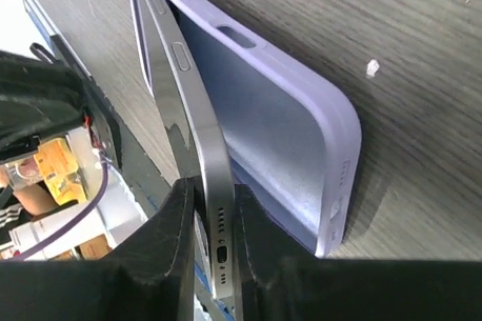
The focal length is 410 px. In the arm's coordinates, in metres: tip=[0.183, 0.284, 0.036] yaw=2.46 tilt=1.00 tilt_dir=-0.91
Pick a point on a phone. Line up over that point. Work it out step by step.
Phone: at (213, 167)
Where the gripper would land: (276, 163)
Gap right in the image ≈ 0.025 m (as if seen from straight overhead; perspective puts the point's pixel left of the landing spot)
Gap up in the image ≈ 0.040 m
Image right, in the arm's axes = (cos(yaw), sin(yaw)) = (cos(2.46), sin(2.46)) = (-0.777, 0.630)
Image up, in the arm's axes = (-sin(yaw), cos(yaw)) = (-0.630, -0.777)
Move = gap right × image right + gap up × image up = 0.025 × (-0.777, 0.630) + 0.040 × (-0.630, -0.777) = (-0.045, -0.015) m
New position = tip + move = (0.183, 0.284) + (-0.045, -0.015) = (0.138, 0.269) m
Length of the move = √((-0.045)² + (-0.015)²) = 0.047 m
Lined up before the move (within 0.02 m)? 0.047 ≥ 0.02, so no
